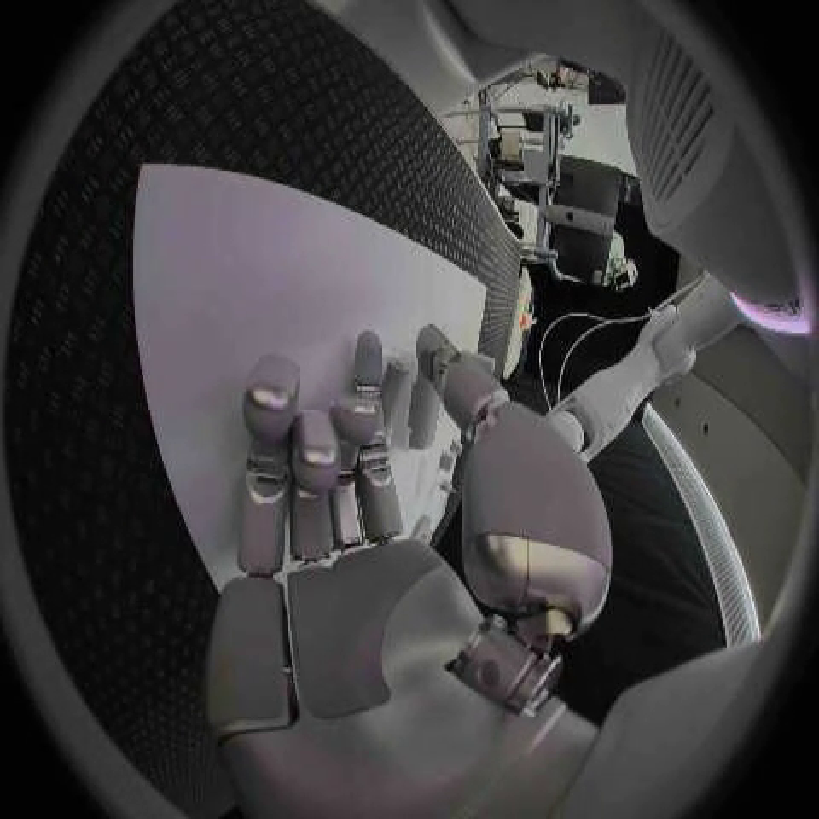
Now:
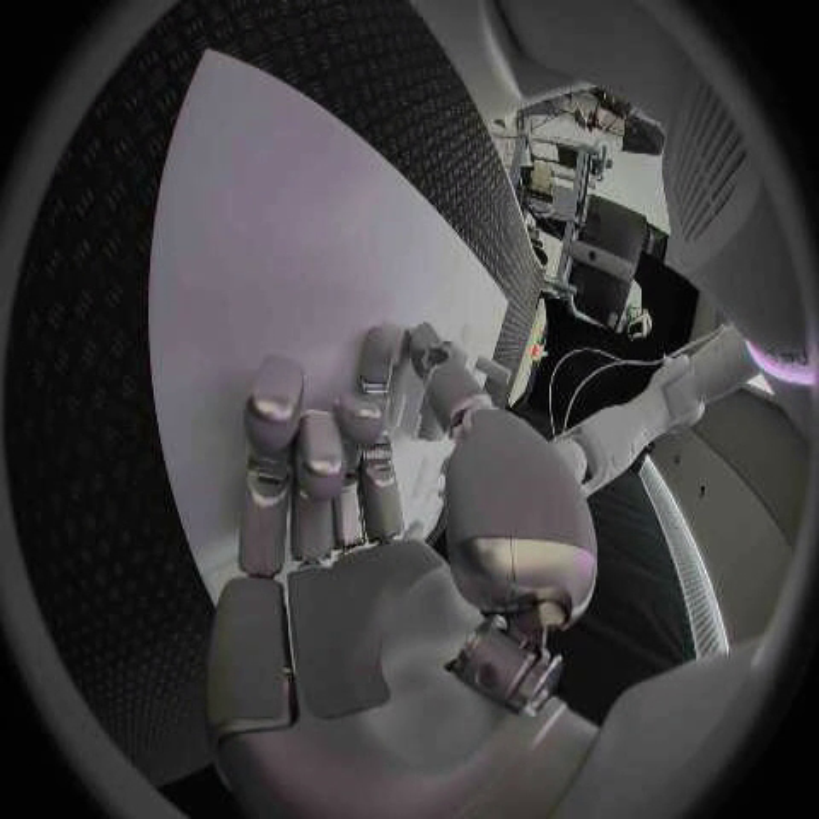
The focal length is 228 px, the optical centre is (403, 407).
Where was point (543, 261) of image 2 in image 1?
[519, 236]
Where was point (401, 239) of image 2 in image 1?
[367, 275]
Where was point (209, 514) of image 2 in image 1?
[233, 566]
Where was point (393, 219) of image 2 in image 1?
[355, 259]
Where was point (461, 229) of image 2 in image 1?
[427, 238]
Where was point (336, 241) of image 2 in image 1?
[304, 302]
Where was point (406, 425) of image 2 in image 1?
[398, 441]
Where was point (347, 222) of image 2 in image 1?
[311, 281]
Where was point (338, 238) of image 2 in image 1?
[305, 299]
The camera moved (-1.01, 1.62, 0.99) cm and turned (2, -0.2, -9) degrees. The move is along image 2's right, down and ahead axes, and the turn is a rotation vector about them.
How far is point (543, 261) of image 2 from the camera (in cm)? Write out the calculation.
In image 1: (519, 236)
Lens distortion: too large to triangulate
Depth by eye ≈ 45.9 cm
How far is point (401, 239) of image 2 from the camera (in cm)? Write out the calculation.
In image 1: (367, 275)
Lens distortion: too large to triangulate
Depth by eye ≈ 11.6 cm
